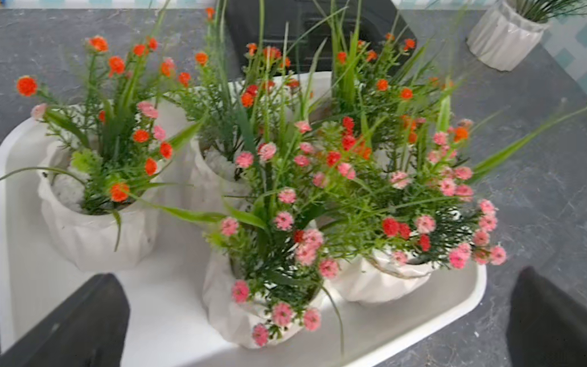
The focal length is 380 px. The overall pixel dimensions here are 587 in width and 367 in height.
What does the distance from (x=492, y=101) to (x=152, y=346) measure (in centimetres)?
62.1

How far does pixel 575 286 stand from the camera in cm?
48.2

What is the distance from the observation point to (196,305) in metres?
0.33

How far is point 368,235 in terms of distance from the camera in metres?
0.24

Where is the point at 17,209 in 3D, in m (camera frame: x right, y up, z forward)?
(-0.216, -0.019, 0.275)

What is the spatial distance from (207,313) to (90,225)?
0.409 ft

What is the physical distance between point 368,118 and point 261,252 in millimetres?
122

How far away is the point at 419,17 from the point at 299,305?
635 millimetres

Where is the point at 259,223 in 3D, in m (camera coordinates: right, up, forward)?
(-0.021, -0.022, 0.229)

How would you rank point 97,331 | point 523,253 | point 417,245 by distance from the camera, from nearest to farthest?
point 97,331, point 417,245, point 523,253

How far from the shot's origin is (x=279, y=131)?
0.817 ft

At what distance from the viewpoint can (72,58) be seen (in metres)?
0.45

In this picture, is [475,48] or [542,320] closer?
[542,320]

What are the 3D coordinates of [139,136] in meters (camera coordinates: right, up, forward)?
(-0.102, 0.029, 0.240)

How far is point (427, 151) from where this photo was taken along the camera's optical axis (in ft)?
0.89

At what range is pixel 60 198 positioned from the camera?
10.80 inches

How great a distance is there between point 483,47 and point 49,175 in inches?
28.22

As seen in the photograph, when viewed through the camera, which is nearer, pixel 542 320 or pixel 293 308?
pixel 542 320

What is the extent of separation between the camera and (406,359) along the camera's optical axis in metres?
0.40

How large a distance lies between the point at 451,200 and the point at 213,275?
0.605ft

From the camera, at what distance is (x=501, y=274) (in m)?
0.47

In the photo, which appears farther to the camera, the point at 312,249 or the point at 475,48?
the point at 475,48

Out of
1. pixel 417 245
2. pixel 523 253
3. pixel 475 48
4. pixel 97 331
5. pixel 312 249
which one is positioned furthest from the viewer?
pixel 475 48
